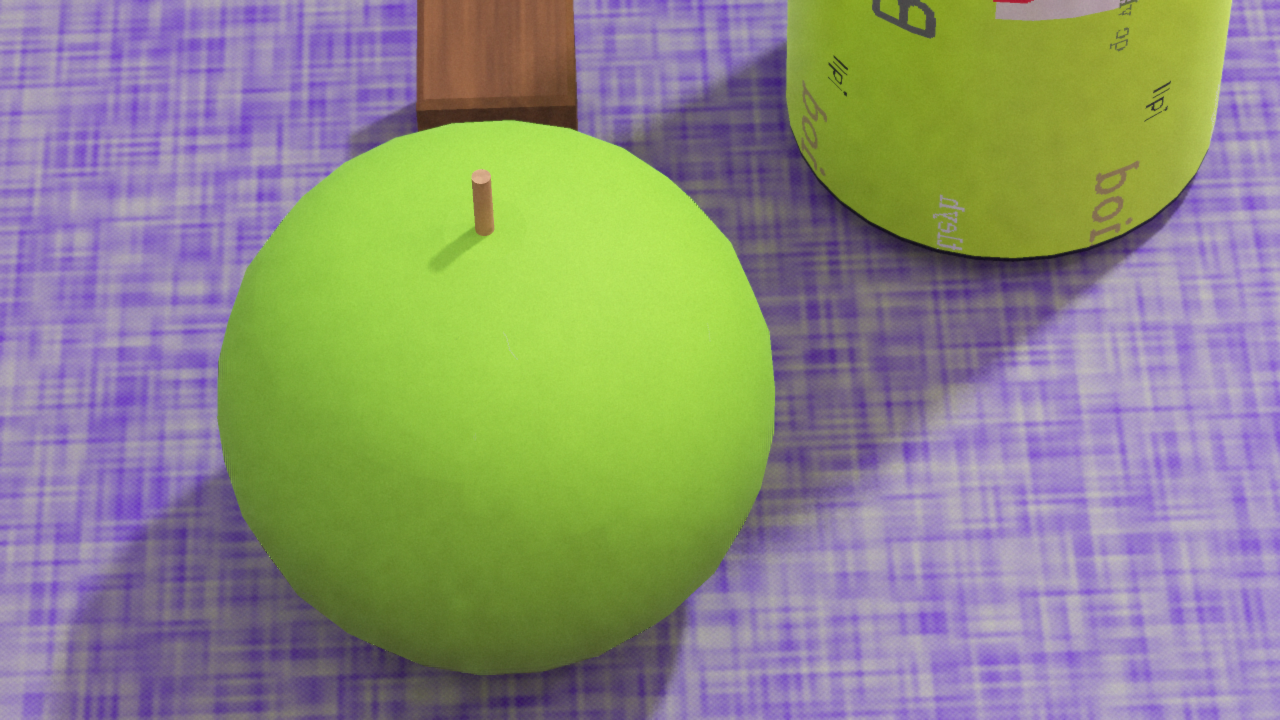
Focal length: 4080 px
Out of the spot at pixel <739, 246> and the spot at pixel <432, 502>, which is closer in?
the spot at pixel <432, 502>
Depth to the spot at pixel <674, 313>, please.
529mm
the camera and the spot at pixel <398, 164> less than 300mm apart? Write 1 for yes and 0 for no.
0
Is the spot at pixel <390, 519> less than 1000mm out from the lens? Write 1 for yes and 0 for no.
1
